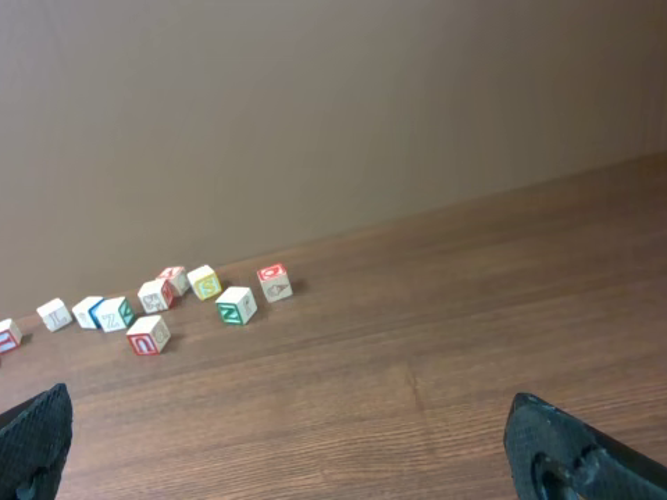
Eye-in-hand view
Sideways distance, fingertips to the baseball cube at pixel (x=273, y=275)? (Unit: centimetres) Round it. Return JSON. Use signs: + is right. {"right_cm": -2}
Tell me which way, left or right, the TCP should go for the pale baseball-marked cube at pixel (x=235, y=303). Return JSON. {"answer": "left"}
